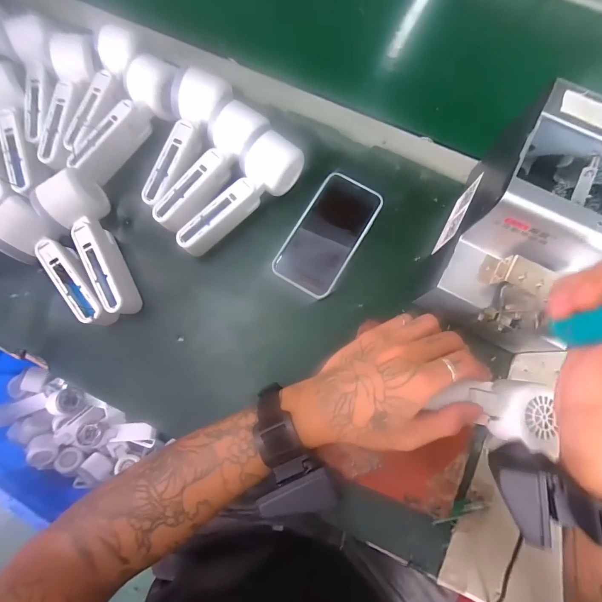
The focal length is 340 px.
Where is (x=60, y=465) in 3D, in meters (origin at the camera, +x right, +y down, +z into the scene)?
(-0.541, 0.370, 0.754)

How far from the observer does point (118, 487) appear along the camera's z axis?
0.277m

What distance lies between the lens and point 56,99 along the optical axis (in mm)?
380

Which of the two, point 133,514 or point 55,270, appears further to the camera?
point 55,270

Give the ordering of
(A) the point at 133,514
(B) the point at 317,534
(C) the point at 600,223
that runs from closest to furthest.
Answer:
(C) the point at 600,223
(A) the point at 133,514
(B) the point at 317,534

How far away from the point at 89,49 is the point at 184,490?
476mm

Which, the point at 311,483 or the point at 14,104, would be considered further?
the point at 14,104

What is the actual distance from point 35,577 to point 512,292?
415 millimetres

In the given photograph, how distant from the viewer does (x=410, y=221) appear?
1.321 ft

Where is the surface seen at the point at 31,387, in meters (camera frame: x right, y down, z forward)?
(-0.631, 0.202, 0.784)

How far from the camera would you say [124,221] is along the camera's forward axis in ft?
1.293

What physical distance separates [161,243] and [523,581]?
512mm

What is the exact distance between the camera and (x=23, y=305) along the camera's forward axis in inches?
14.66

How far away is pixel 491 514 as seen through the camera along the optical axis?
328mm

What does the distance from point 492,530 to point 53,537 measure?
1.271 feet

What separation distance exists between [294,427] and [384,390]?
0.078 metres

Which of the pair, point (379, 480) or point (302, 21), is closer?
point (379, 480)

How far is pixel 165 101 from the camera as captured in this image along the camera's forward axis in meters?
0.377

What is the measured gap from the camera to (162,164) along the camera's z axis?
0.367m

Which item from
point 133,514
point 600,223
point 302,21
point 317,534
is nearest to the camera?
point 600,223

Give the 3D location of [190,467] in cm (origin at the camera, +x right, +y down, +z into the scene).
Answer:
(-9.1, 13.7, 27.6)

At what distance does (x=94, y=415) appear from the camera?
761mm

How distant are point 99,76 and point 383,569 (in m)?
0.693
